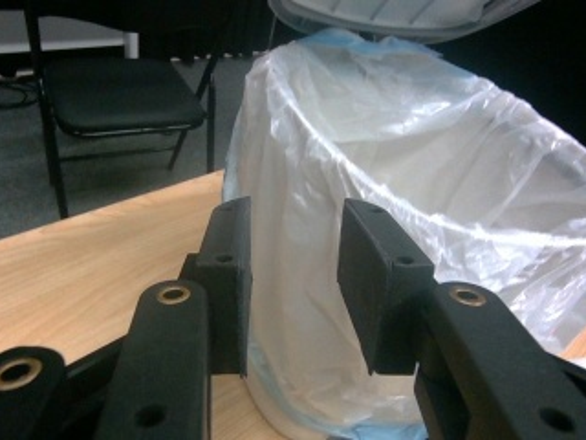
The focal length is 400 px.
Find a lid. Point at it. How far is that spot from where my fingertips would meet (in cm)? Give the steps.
Where the fingertips would meet: pixel (293, 246), depth ≈ 11.4 cm
Lid: pixel (420, 21), depth ≈ 28.7 cm
Forward = object depth - fingertip depth = 28.7 - 11.4 = 17.3 cm
Right of the fingertips ≈ 10.7 cm
Down from the fingertips ≈ -15.2 cm
Straight-line distance = √(forward² + right² + down²) = √(17.3² + 10.7² + (-15.2)²) = 25.4 cm
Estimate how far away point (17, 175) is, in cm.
135.9
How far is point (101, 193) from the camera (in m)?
1.337
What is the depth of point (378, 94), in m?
0.295
